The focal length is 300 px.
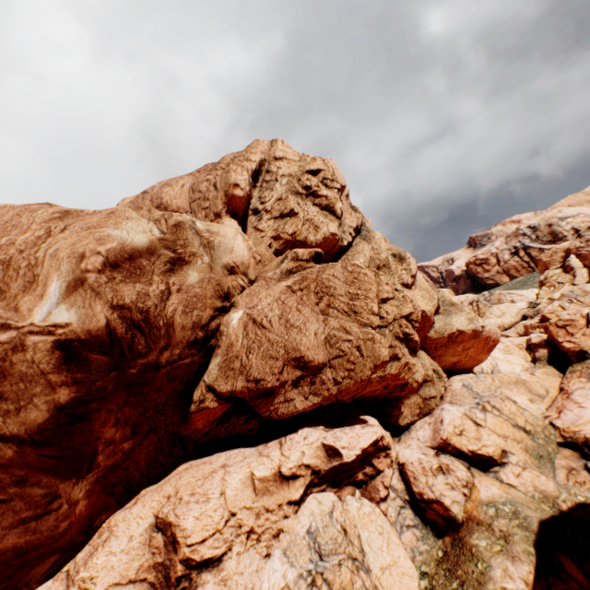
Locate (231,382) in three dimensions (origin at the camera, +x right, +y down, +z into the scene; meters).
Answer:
(-3.33, 4.59, 15.55)

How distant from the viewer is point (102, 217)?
507 inches

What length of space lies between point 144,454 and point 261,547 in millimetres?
7086

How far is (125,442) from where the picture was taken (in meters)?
13.2

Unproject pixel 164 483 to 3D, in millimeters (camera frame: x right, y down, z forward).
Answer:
(-6633, 9586, 15000)

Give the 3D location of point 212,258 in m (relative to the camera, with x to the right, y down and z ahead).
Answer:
(-4.83, -2.13, 17.27)

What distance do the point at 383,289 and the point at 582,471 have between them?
1562 cm

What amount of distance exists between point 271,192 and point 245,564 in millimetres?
22363

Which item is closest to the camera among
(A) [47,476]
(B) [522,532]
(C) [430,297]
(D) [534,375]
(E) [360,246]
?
(A) [47,476]

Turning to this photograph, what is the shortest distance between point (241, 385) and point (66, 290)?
8877mm

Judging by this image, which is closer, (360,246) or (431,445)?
(431,445)

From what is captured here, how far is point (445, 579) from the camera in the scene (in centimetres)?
1516

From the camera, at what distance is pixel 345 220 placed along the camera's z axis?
24.2m

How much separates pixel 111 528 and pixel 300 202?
2177cm

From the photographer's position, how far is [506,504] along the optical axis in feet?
50.8

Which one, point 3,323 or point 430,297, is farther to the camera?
point 430,297

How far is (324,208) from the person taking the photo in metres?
23.2

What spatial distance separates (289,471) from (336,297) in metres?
9.53

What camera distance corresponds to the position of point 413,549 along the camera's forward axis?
17125 millimetres

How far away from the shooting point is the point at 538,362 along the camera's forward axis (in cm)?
2767

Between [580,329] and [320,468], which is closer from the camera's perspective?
[320,468]

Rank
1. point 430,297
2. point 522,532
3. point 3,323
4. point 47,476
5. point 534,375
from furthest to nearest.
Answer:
point 534,375
point 430,297
point 522,532
point 47,476
point 3,323

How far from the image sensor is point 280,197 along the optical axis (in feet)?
75.6
